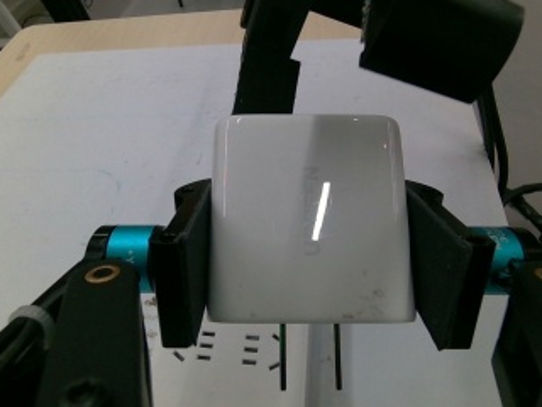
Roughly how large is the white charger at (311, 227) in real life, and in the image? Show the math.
Actual size ≈ 4.4 cm
Edges: (311, 116), (311, 321)
Size in the image = 321 − 116 = 205 px
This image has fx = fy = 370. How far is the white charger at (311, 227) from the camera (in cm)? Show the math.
Distance from the camera = focal length × actual size ÷ size in the image = 370 × 4.4 ÷ 205 = 7.9 cm
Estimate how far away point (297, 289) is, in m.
0.07
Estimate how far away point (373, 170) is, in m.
0.08
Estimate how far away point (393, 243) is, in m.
0.08
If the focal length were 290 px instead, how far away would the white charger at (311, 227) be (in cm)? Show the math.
Distance from the camera = focal length × actual size ÷ size in the image = 290 × 4.4 ÷ 205 = 6.2 cm
